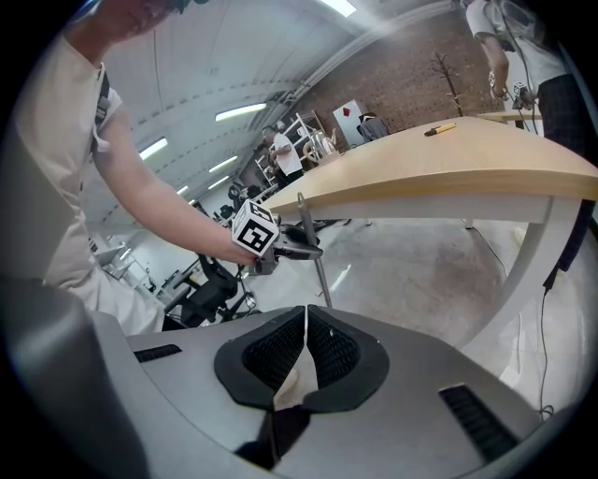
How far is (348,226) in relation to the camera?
142.3 cm

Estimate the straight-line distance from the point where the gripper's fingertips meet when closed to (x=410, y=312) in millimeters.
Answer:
752

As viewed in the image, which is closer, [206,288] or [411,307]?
[411,307]

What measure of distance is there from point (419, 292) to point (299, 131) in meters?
3.268

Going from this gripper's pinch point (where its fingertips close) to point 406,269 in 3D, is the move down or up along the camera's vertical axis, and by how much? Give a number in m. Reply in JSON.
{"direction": "down", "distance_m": 0.129}

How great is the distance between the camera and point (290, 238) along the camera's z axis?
320 mm

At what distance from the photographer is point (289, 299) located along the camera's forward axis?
1.046 m

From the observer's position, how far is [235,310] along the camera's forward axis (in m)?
0.979

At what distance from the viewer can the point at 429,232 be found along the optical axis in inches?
32.22

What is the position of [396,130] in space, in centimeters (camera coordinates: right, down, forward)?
(152.4, -178.9, 174.1)

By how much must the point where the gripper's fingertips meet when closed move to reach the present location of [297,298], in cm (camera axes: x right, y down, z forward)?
(-3.9, 39.1, 90.6)

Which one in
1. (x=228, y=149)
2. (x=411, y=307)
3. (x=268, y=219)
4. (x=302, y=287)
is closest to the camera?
(x=268, y=219)

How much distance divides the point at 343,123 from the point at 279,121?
1.665m

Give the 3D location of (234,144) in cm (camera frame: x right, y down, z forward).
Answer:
(-200.0, -272.4, 339.1)

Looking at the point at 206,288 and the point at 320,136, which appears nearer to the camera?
the point at 320,136

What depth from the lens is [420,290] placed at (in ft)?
1.953

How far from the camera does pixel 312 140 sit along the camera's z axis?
2.367ft

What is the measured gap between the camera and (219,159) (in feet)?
12.120

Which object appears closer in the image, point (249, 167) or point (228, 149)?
point (228, 149)

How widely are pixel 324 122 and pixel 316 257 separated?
3.303m

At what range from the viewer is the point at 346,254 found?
3.669 ft

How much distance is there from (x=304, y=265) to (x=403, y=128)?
2.592 metres

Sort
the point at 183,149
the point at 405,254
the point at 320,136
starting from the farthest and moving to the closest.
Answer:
the point at 183,149
the point at 405,254
the point at 320,136

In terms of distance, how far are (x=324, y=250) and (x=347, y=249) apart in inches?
8.79

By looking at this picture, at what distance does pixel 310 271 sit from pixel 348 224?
643mm

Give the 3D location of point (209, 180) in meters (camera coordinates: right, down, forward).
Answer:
(-3.379, -2.135, 4.344)

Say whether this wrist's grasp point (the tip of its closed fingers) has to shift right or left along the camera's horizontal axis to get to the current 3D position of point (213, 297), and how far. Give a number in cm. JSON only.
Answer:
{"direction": "left", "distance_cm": 54.9}
